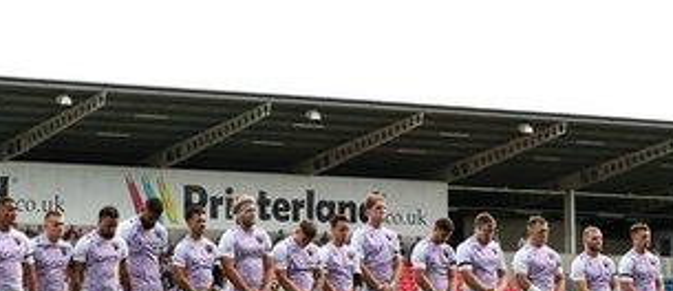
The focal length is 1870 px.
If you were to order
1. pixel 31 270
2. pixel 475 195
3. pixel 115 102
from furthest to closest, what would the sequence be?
pixel 475 195
pixel 115 102
pixel 31 270

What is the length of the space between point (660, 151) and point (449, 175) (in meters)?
7.81

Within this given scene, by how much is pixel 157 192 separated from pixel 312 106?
691cm

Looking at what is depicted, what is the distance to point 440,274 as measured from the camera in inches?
923

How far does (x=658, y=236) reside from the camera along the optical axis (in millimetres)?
75876

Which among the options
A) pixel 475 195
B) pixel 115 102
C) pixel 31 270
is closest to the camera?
pixel 31 270

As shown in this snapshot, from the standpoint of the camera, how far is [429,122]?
196 ft

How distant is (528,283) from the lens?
23.4 meters

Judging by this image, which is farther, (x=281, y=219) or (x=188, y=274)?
(x=281, y=219)

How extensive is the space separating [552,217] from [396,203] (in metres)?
11.6

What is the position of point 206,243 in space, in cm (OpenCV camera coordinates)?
(-154, 116, 2217)

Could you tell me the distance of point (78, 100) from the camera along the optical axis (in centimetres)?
5488

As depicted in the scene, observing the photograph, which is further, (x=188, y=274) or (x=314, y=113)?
(x=314, y=113)

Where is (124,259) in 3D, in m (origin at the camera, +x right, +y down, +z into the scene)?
(-2.42, 1.30, 21.45)

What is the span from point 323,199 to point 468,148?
17.5 feet

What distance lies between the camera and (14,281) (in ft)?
68.4

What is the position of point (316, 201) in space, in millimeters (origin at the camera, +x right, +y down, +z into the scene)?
(-668, 1899, 63051)

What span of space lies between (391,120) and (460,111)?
2319 mm

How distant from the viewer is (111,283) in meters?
21.1

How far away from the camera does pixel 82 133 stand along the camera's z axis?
194 ft

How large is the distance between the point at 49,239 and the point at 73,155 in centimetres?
4212

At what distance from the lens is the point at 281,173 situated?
65807mm

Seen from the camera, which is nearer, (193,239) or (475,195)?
(193,239)
